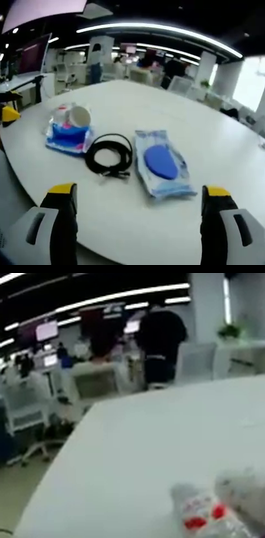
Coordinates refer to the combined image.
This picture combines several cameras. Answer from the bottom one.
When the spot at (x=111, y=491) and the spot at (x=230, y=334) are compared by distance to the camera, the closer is the spot at (x=111, y=491).
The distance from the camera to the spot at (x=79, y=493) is 452 mm.
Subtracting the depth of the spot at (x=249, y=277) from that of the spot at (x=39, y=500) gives -4957 mm.
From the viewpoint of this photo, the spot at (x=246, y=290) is 5620 mm away.
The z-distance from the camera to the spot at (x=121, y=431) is 721 mm.
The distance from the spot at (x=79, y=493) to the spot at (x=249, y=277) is 6396 mm.
